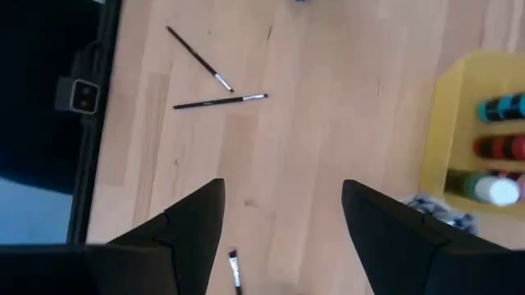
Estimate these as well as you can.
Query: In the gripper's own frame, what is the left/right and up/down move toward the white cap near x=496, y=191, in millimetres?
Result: 224 mm right, then 80 mm down
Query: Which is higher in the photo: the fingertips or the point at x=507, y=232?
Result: the fingertips
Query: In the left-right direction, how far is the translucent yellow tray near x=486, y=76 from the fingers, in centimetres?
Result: 29.5 cm right
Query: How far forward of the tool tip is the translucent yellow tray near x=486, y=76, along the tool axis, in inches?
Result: roughly 10.8 in
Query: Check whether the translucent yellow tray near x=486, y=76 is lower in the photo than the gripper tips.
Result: no
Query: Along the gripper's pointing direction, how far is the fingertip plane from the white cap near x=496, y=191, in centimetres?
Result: roughly 13.6 cm
